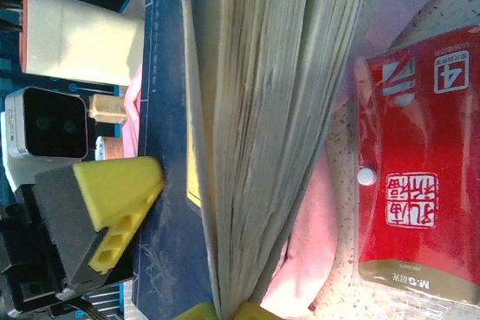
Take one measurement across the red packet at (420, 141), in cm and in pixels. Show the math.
Physical span ~ 16.2 cm
Opposite edges: (420, 42), (420, 291)
Span in pixels = 291 - 42 = 249 px
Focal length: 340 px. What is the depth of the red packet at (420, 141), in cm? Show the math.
Depth = focal length * physical span / span in pixels = 340 * 16.2 / 249 = 22.1 cm
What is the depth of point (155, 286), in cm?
16.7
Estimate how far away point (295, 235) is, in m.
0.26
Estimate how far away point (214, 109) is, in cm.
8.1
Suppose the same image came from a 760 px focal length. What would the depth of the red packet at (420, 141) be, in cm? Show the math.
Depth = focal length * physical span / span in pixels = 760 * 16.2 / 249 = 49.4 cm
